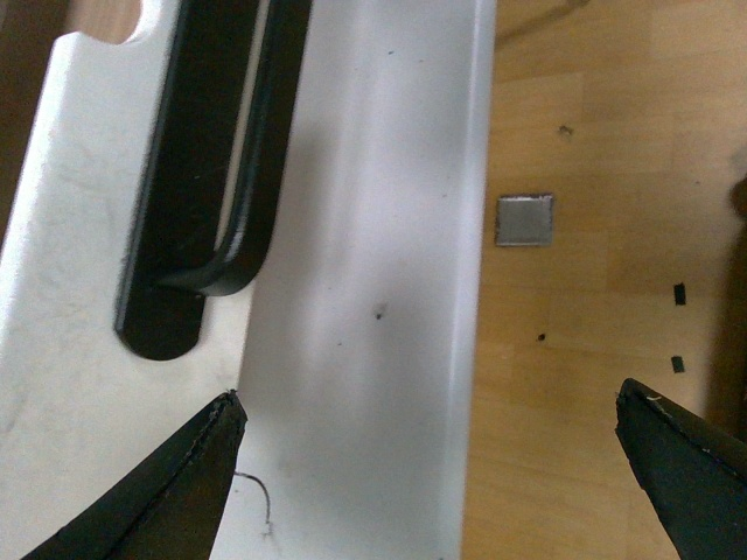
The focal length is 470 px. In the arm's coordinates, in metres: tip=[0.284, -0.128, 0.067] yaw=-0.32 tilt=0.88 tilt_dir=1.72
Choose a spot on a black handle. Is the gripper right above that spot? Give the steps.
Black handle: pixel (200, 198)
Where the gripper would land: (534, 395)
Offset right in the picture ≈ -0.072 m
Offset up in the picture ≈ 0.057 m
Picture right, in the arm's axes = (cos(yaw), sin(yaw)) = (cos(-0.32), sin(-0.32)) = (0.949, -0.315)
Picture up, in the arm's axes = (-sin(yaw), cos(yaw)) = (0.315, 0.949)
Move = offset right × picture right + offset up × picture up = -0.072 × (0.949, -0.315) + 0.057 × (0.315, 0.949) = (-0.050, 0.077) m
Goal = tip + move = (0.284, -0.128) + (-0.050, 0.077) = (0.234, -0.051) m
Length of the move = √((-0.050)² + 0.077²) = 0.092 m
Lined up (within 0.02 m)? 0.092 ≥ 0.02, so no
